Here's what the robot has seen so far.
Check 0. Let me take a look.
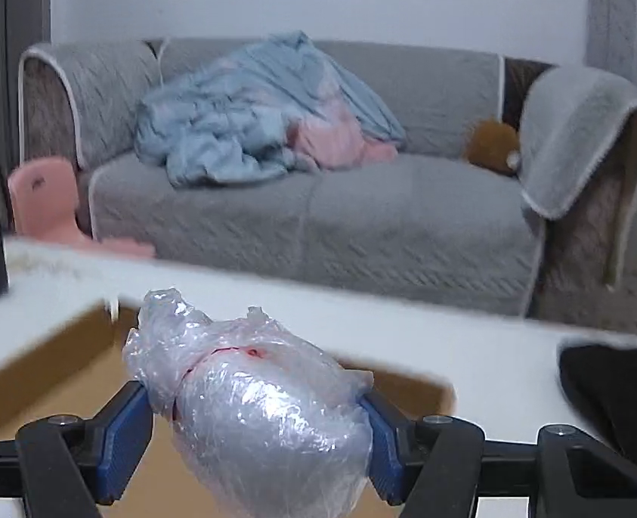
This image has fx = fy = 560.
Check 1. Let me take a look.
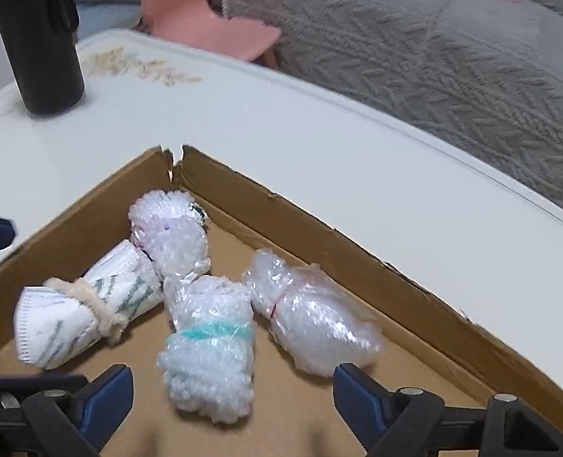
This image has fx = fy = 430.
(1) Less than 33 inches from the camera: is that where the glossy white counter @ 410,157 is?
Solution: yes
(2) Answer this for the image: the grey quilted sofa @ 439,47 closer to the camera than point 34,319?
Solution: no
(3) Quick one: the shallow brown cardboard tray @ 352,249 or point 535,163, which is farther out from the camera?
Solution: Between point 535,163 and the shallow brown cardboard tray @ 352,249, the more distant from the lens is point 535,163.
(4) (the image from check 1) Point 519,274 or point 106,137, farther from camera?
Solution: Of point 519,274 and point 106,137, the camera is farther from point 106,137.
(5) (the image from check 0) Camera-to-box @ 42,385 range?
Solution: In camera coordinates, the box @ 42,385 has a depth of 17.1 inches.
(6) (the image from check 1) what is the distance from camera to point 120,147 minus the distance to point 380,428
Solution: Compared with point 380,428, point 120,147 is farther from the lens by 10.3 inches.
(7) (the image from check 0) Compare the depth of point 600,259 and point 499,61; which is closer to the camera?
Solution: Comparing point 600,259 with point 499,61, the nearer to the camera is point 600,259.
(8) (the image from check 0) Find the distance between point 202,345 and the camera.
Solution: Measured from the camera, point 202,345 is 5.2 inches away.
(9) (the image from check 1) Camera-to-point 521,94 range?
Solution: Point 521,94 appears at a camera distance of 33.8 inches.
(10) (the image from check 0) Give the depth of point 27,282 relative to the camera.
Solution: The distance between the lens and point 27,282 is 25.8 inches.
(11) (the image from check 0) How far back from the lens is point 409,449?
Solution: The distance from the camera to point 409,449 is 3.9 inches.
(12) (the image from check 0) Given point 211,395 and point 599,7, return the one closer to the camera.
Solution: Of the two, point 211,395 and point 599,7, the one nearest the camera is point 211,395.
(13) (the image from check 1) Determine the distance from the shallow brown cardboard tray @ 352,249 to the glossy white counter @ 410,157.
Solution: Between the shallow brown cardboard tray @ 352,249 and the glossy white counter @ 410,157, the distance is 6.6 inches.
